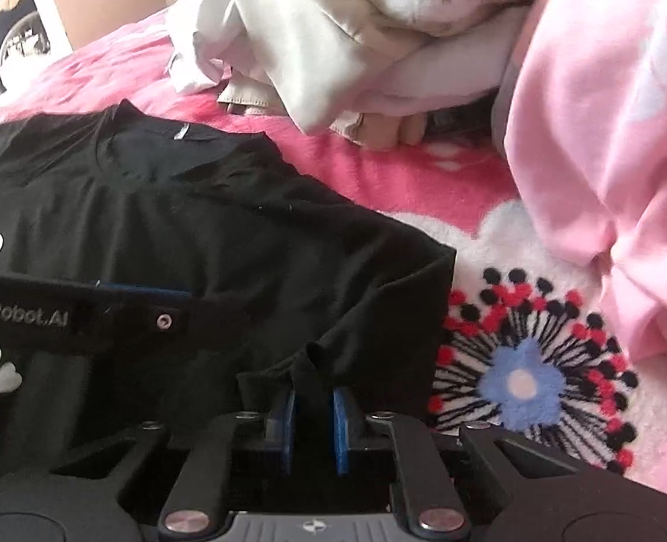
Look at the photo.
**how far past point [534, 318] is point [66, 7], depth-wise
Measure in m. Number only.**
0.927

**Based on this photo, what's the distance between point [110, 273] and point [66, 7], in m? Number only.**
1.552

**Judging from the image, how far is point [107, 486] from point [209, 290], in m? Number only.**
0.155

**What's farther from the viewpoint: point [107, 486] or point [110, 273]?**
point [110, 273]

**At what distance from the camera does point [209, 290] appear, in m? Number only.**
0.208

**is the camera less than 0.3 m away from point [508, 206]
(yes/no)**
yes

